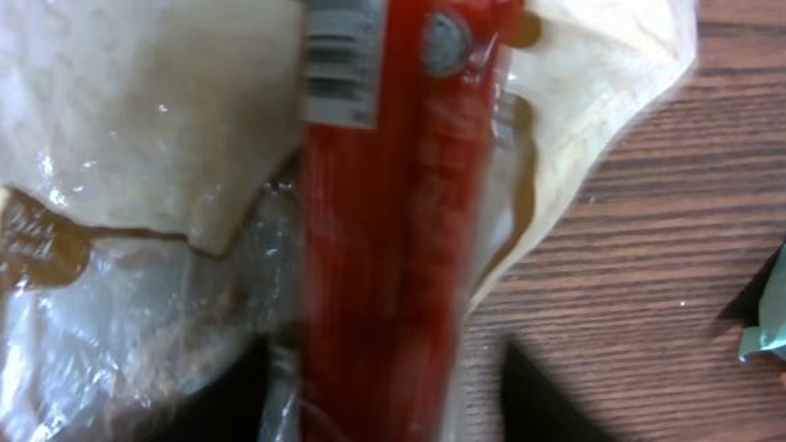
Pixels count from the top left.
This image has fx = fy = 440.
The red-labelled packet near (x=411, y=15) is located 6.9cm from the end effector's fingertips.
